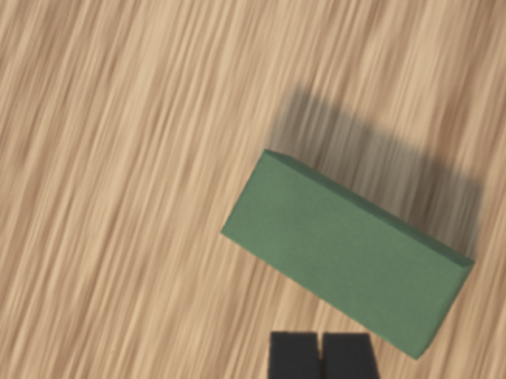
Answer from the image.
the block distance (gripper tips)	4.2 in.
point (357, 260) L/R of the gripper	Right.
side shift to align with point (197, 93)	Left: 1.4 in.
